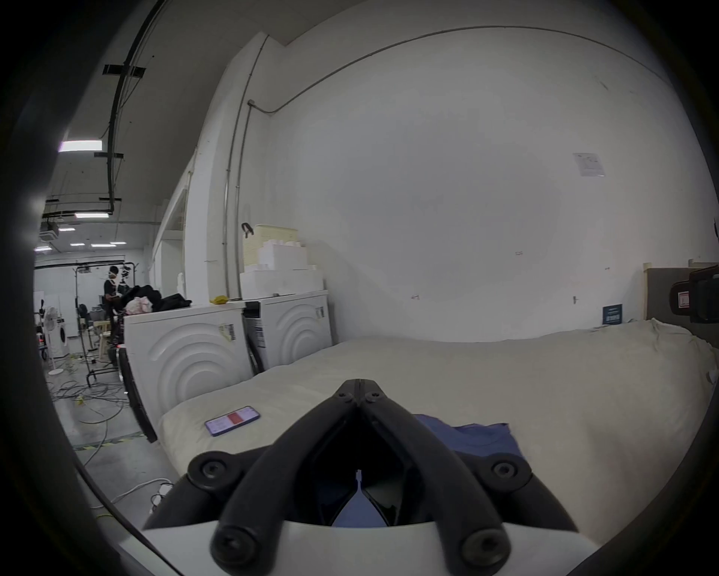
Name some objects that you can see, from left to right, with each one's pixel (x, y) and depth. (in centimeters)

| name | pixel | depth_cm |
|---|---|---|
| smartphone | [218, 426] | 42.7 |
| white foam block | [257, 284] | 103.6 |
| yellow object | [263, 233] | 131.1 |
| white foam block | [272, 255] | 115.5 |
| white washing machine | [284, 330] | 111.8 |

